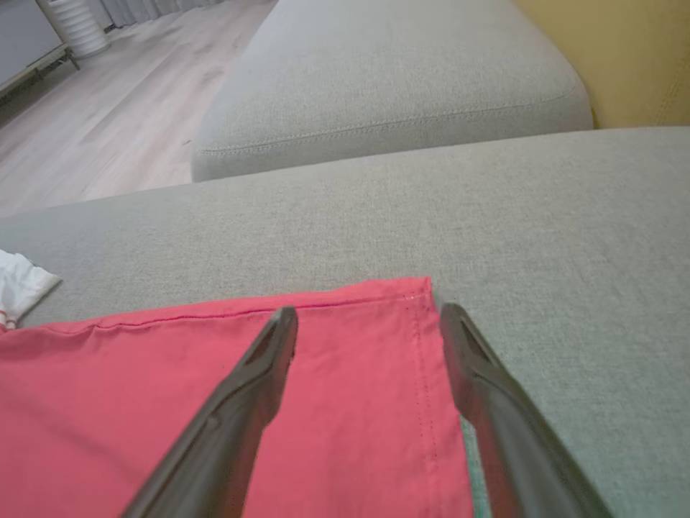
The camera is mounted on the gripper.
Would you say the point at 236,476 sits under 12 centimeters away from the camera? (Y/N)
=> Y
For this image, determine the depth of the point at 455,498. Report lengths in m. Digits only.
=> 0.13
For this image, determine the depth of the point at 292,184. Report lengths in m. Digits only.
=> 0.32
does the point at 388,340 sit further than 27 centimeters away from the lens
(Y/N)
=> N
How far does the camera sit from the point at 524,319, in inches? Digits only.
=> 7
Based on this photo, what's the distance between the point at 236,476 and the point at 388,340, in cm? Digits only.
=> 12
